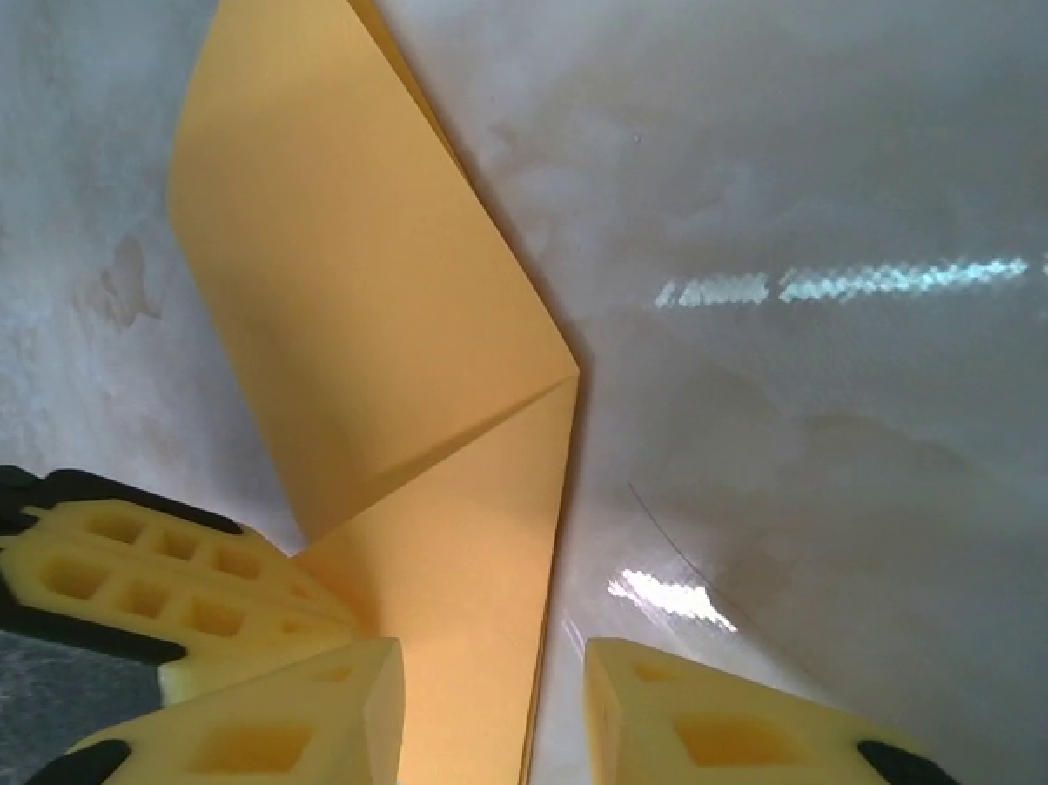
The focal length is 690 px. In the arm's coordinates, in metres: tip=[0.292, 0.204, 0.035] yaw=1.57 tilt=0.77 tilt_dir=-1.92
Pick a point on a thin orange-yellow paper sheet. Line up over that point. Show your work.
Thin orange-yellow paper sheet: pixel (408, 373)
Going straight down, the gripper lands at: (602, 601)
Gap right in the image ≈ -0.045 m
Gap up in the image ≈ 0.034 m
Image right, in the arm's axes = (cos(yaw), sin(yaw)) = (cos(1.57), sin(1.57)) = (0.001, 1.000)
Image up, in the arm's axes = (-sin(yaw), cos(yaw)) = (-1.000, 0.001)
Move = gap right · image right + gap up · image up = -0.045 · (0.001, 1.000) + 0.034 · (-1.000, 0.001) = (-0.034, -0.045) m
Goal = tip + move = (0.292, 0.204) + (-0.034, -0.045) = (0.258, 0.159) m
Length of the move = √((-0.034)² + (-0.045)²) = 0.056 m
Lined up before the move (within 0.02 m)? 0.056 ≥ 0.02, so no
